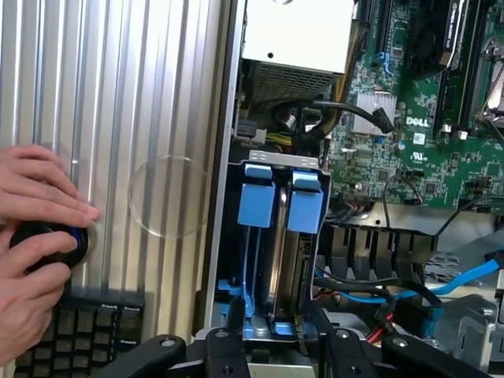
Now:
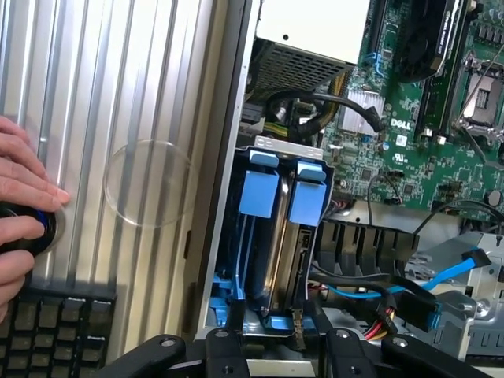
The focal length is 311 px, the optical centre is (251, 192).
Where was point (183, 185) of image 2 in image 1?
[201, 196]
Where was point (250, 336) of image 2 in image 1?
[257, 341]
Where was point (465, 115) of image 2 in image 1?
[490, 106]
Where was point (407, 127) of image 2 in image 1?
[424, 124]
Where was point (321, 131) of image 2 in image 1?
[327, 137]
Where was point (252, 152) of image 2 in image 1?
[247, 166]
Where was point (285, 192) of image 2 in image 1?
[284, 202]
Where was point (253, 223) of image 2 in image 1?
[259, 232]
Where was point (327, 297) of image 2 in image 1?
[339, 302]
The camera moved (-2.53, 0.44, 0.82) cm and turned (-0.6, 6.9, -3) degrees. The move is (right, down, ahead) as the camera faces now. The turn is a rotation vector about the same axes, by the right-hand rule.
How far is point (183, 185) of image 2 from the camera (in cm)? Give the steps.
In image 1: (201, 196)
Lens distortion: small
With the camera's turn undone = (201, 196) rotated by (0.6, -6.9, 3) degrees = (162, 189)
Parallax in x = 162 - 183 = -21 px
Pixels from centre = 162 - 251 = -89 px
Depth = (focal length × move right - pixels from centre × move ahead) / parallax = (311 × (-2.53) - (-89) × 0.82) / (-21) = (-786.83 - (-72.98)) / (-21) = -713.85 / (-21) = 34.0 cm
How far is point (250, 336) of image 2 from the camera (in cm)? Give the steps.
In image 1: (257, 341)
Lens distortion: small
With the camera's turn undone = (257, 341) rotated by (0.6, -6.9, 3) degrees = (212, 337)
Parallax in x = 212 - 250 = -38 px
Pixels from centre = 212 - 251 = -39 px
Depth = (focal length × move right - pixels from centre × move ahead) / parallax = (311 × (-2.53) - (-39) × 0.82) / (-38) = (-786.83 - (-31.98)) / (-38) = -754.85 / (-38) = 19.9 cm
